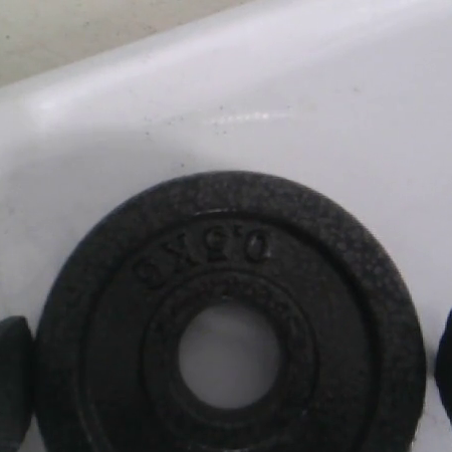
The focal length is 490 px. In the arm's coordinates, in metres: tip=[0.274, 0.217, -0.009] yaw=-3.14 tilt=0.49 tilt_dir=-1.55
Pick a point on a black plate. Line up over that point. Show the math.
Black plate: pixel (229, 352)
Spot straight below the gripper: (242, 358)
Error right in the picture ~ -0.003 m
Error up in the picture ~ 0.002 m
Picture right, in the arm's axes = (cos(yaw), sin(yaw)) = (cos(-3.14), sin(-3.14)) = (-1.000, -0.002)
Picture up, in the arm's axes = (-sin(yaw), cos(yaw)) = (0.002, -1.000)
Move = error right * picture right + error up * picture up = -0.003 * (-1.000, -0.002) + 0.002 * (0.002, -1.000) = (0.003, -0.002) m
Goal = tip + move = (0.274, 0.217) + (0.003, -0.002) = (0.277, 0.215) m
Length of the move = sqrt(0.003**2 + (-0.002)**2) = 0.004 m
Lined up to begin with (within 0.02 m)? 0.004 < 0.02, so yes
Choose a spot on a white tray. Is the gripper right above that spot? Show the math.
White tray: pixel (369, 132)
Spot straight below the gripper: (242, 358)
Error right in the picture ~ 0.033 m
Error up in the picture ~ 0.059 m
Picture right, in the arm's axes = (cos(yaw), sin(yaw)) = (cos(-3.14), sin(-3.14)) = (-1.000, -0.002)
Picture up, in the arm's axes = (-sin(yaw), cos(yaw)) = (0.002, -1.000)
Move = error right * picture right + error up * picture up = 0.033 * (-1.000, -0.002) + 0.059 * (0.002, -1.000) = (-0.033, -0.059) m
Goal = tip + move = (0.274, 0.217) + (-0.033, -0.059) = (0.241, 0.158) m
Length of the move = sqrt((-0.033)**2 + (-0.059)**2) = 0.068 m
Lined up (within 0.02 m)? 0.068 >= 0.02, so no
